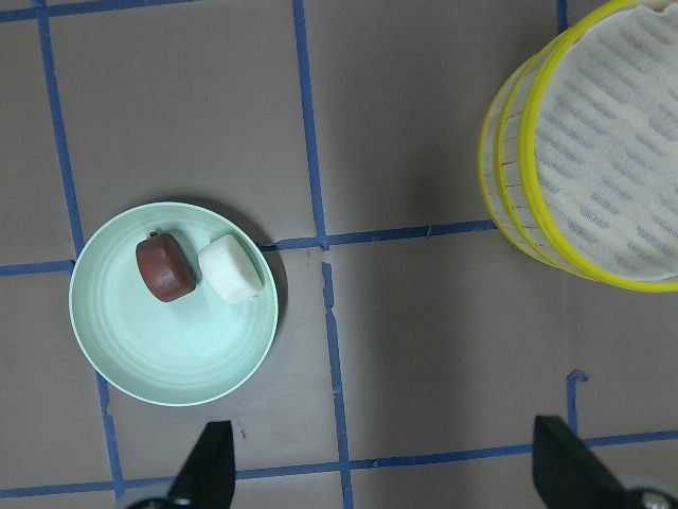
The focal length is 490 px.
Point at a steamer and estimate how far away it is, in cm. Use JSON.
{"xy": [507, 191], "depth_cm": 39.6}
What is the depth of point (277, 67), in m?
0.465
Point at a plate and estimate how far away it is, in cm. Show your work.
Pixel: (180, 360)
Edge pixels: (98, 229), (247, 379)
Size in the image = √((247 - 98)² + (379 - 229)²) = 211 px
Actual size ≈ 19.8 cm
Depth = focal length · actual size / size in the image = 490 · 19.8 / 211 = 46.0 cm
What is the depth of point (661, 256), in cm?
39.4
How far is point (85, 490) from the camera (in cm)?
52.1
